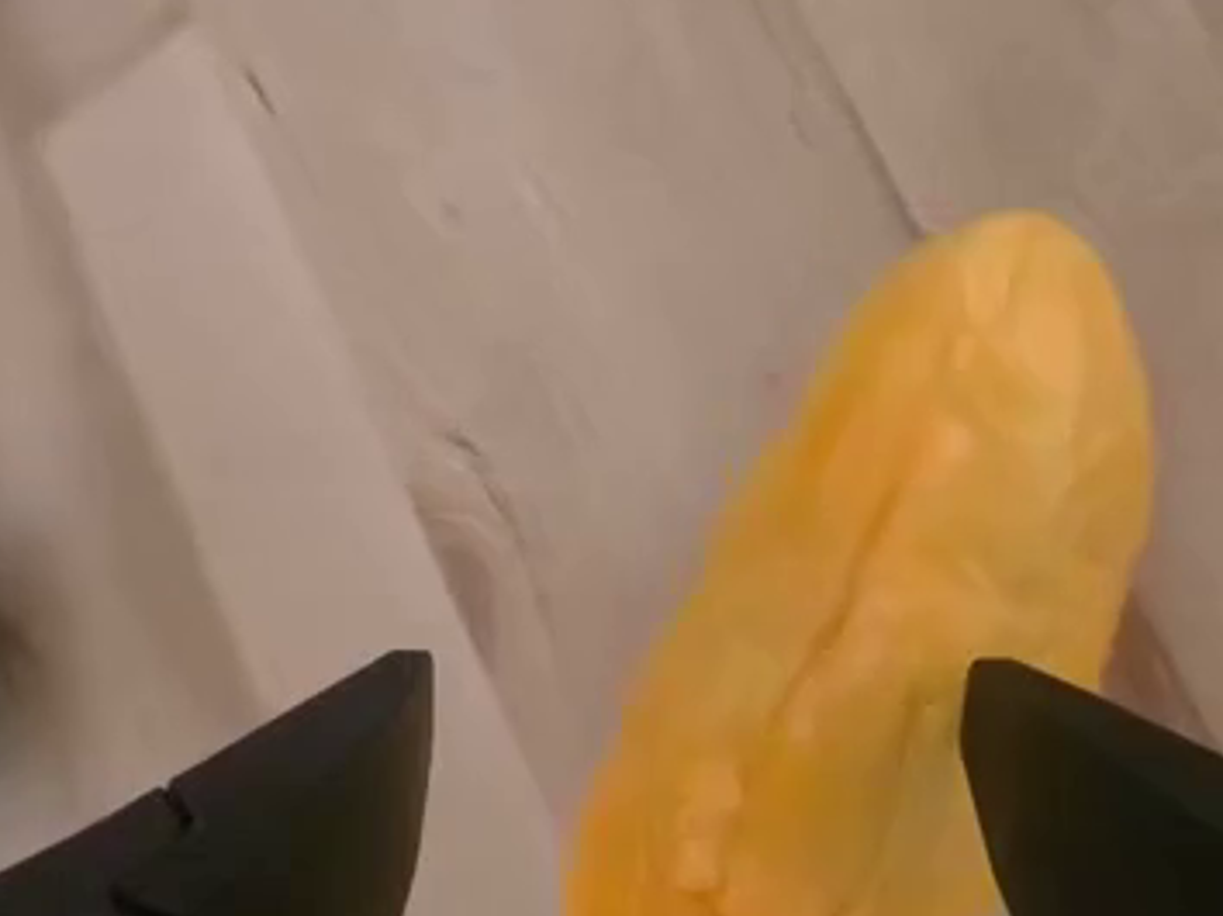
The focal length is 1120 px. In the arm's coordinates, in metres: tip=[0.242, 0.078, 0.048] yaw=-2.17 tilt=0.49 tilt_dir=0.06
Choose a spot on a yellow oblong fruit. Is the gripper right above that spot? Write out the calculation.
Yellow oblong fruit: pixel (882, 655)
Spot straight below the gripper: (749, 678)
Gap right in the image ≈ 0.015 m
Gap up in the image ≈ 0.003 m
Image right, in the arm's axes = (cos(yaw), sin(yaw)) = (cos(-2.17), sin(-2.17)) = (-0.564, -0.826)
Image up, in the arm's axes = (-sin(yaw), cos(yaw)) = (0.826, -0.564)
Move = gap right * image right + gap up * image up = 0.015 * (-0.564, -0.826) + 0.003 * (0.826, -0.564) = (-0.006, -0.014) m
New position = tip + move = (0.242, 0.078) + (-0.006, -0.014) = (0.236, 0.064) m
Length of the move = sqrt((-0.006)^2 + (-0.014)^2) = 0.015 m
Lined up (within 0.02 m)? 0.015 < 0.02, so yes
